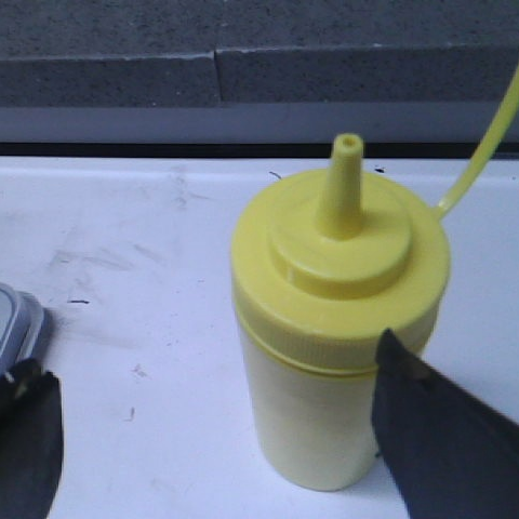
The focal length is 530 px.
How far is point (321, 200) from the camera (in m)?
0.135
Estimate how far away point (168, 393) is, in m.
0.304
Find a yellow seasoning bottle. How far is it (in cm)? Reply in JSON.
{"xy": [341, 256], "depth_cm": 13.6}
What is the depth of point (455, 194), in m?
0.168
